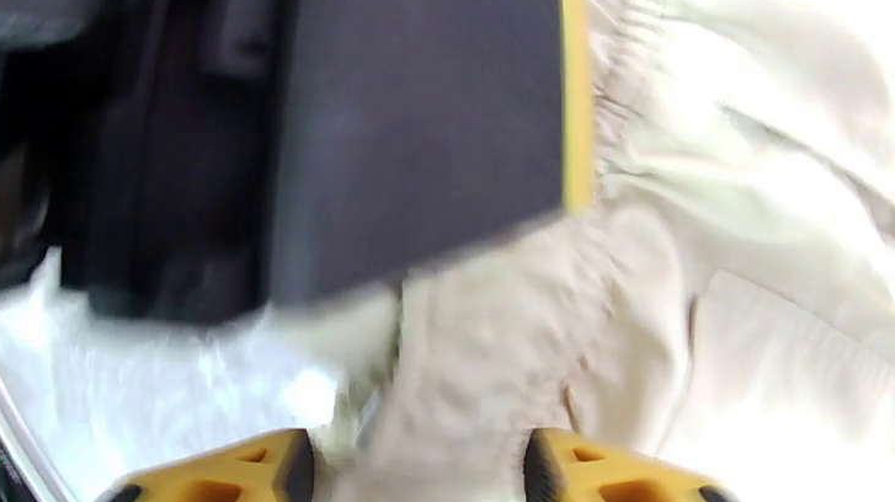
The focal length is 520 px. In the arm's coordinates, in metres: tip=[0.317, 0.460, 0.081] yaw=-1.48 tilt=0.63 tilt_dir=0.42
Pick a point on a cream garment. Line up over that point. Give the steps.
Cream garment: pixel (704, 320)
Where the gripper would land: (456, 405)
Error right in the image ~ 0.074 m
Error up in the image ~ 0.014 m
Image right, in the arm's axes = (cos(yaw), sin(yaw)) = (cos(-1.48), sin(-1.48)) = (0.091, -0.996)
Image up, in the arm's axes = (-sin(yaw), cos(yaw)) = (0.996, 0.091)
Move = error right * image right + error up * image up = 0.074 * (0.091, -0.996) + 0.014 * (0.996, 0.091) = (0.021, -0.072) m
Target = tip + move = (0.317, 0.460) + (0.021, -0.072) = (0.338, 0.388) m
Length of the move = sqrt(0.021**2 + (-0.072)**2) = 0.075 m
Lined up to begin with (within 0.02 m)? 0.075 >= 0.02, so no
